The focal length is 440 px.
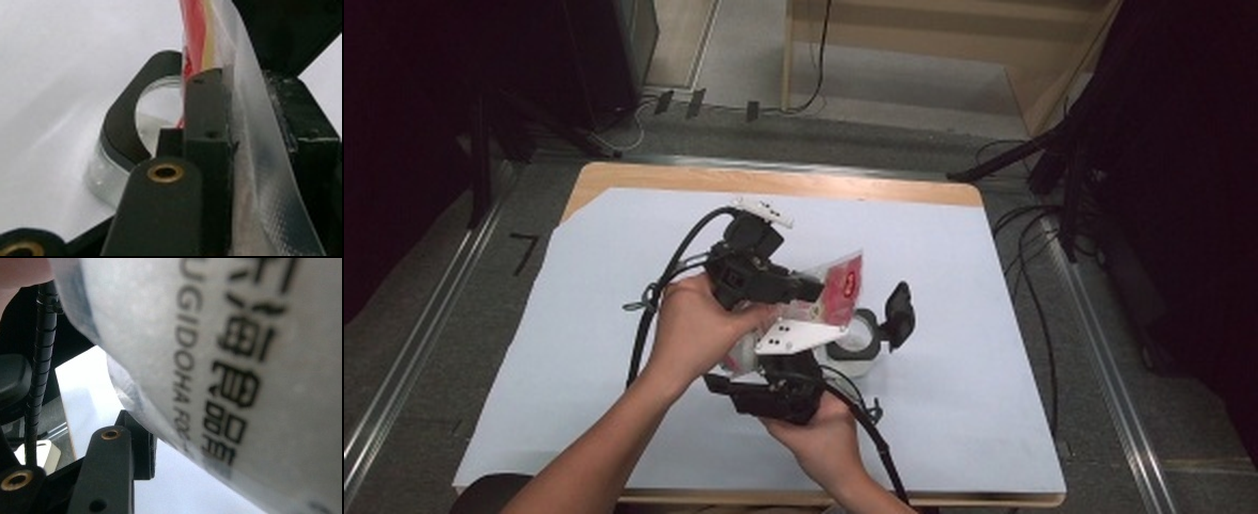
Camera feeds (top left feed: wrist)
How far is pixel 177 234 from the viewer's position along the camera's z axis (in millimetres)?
63

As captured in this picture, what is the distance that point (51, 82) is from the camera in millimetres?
307

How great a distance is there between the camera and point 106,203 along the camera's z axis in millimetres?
283

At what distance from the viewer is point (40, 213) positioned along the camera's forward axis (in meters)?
0.272

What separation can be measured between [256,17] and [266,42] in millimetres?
14

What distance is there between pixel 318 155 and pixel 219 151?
19 millimetres

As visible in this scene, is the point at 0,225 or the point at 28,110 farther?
the point at 28,110

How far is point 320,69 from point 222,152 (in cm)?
33.5

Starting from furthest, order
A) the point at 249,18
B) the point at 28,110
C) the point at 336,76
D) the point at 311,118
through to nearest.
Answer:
1. the point at 336,76
2. the point at 28,110
3. the point at 249,18
4. the point at 311,118

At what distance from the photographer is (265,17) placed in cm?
21.4

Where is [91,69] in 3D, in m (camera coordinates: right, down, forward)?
(-0.058, -0.044, 0.320)

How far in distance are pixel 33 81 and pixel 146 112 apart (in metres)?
0.113

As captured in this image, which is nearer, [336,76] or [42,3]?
[42,3]

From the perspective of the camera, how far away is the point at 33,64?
30.9cm

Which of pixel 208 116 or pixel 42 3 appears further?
pixel 42 3

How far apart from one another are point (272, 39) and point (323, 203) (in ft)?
0.492

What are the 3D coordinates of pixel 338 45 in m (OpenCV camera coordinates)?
(0.163, -0.080, 0.406)

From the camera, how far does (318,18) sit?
0.664ft

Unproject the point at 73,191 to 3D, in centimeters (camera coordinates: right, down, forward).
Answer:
(-6.1, 3.9, 28.3)

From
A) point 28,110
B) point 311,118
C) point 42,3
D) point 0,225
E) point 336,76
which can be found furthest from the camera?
point 336,76

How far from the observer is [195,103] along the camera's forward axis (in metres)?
0.095

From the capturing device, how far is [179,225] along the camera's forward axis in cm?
6.5

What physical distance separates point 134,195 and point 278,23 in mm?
166
